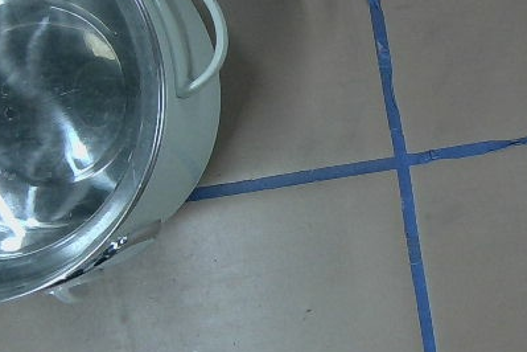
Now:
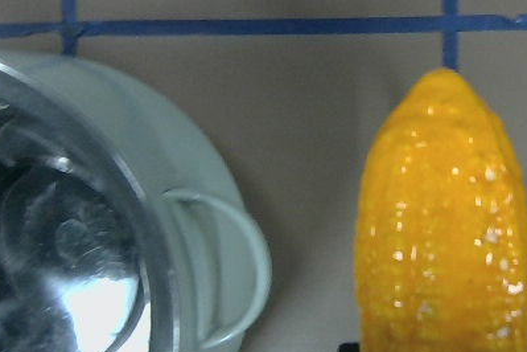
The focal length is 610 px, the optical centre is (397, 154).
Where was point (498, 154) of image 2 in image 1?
moved
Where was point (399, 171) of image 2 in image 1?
moved
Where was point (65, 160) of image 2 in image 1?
[57, 0]
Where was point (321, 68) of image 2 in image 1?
out of view
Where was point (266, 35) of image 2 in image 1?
out of view
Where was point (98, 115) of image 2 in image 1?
out of view
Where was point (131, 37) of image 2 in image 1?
out of view
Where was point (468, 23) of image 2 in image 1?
out of view
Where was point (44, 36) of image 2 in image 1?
out of view
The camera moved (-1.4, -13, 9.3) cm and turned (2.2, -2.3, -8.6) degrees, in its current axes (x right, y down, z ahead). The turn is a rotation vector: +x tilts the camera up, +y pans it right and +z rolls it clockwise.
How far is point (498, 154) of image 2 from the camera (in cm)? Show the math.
Same point in image 1: it moved, so can't triangulate
Estimated depth ≈ 13.3 cm
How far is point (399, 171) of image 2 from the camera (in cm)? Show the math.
Same point in image 1: it moved, so can't triangulate
Estimated depth ≈ 13.2 cm
